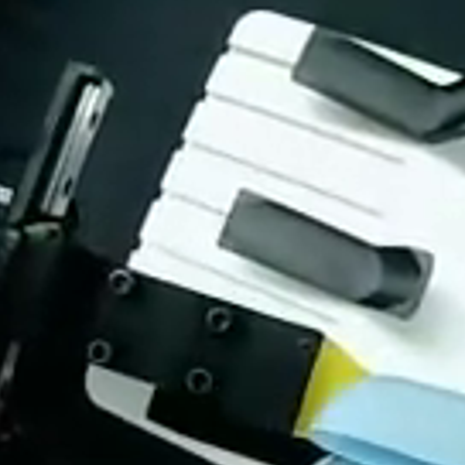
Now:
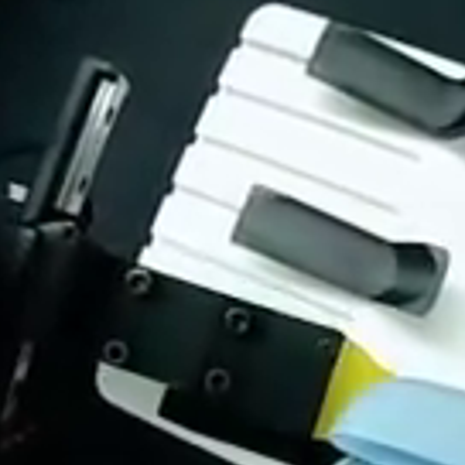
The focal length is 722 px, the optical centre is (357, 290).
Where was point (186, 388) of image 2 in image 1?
[170, 387]
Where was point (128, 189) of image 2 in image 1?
[114, 193]
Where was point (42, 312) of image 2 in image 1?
[28, 313]
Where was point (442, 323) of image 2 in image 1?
[426, 325]
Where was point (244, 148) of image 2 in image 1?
[231, 154]
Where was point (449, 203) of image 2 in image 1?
[434, 207]
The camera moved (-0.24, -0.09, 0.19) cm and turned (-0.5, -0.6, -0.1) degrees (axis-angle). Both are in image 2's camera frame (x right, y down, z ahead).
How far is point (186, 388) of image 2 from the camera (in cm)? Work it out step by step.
In image 1: (170, 387)
Lens distortion: too large to triangulate
Depth ≈ 13.1 cm
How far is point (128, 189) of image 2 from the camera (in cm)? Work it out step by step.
In image 1: (114, 193)
Lens distortion: too large to triangulate
Depth ≈ 26.5 cm
